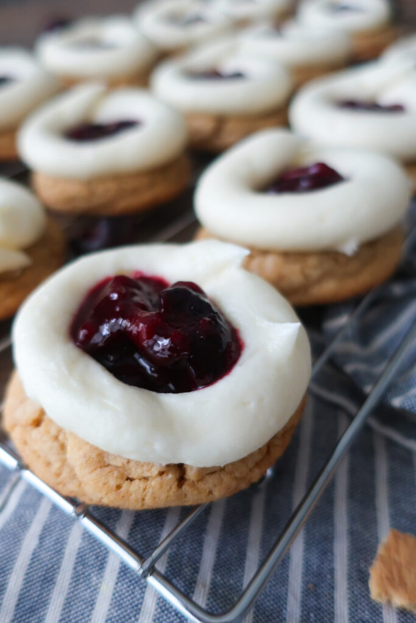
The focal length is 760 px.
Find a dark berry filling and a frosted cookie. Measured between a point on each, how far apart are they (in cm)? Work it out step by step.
Dark berry filling: at (156, 334), depth ~ 18.0 cm
Frosted cookie: at (307, 213), depth ~ 23.2 cm
Difference in the image plane ~ 5.5 cm
Depth difference = 23.2 - 18.0 = 5.2 cm
Total distance = sqrt(difference in the image plane**2 + depth difference**2) = sqrt(5.5**2 + 5.2**2) = 7.6 cm
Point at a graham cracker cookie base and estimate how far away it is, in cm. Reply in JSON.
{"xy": [325, 269], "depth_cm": 24.1}
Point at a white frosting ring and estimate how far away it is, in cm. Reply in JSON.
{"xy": [153, 412], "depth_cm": 17.6}
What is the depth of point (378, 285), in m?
0.25
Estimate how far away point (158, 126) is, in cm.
30.5
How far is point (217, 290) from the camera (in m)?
0.20
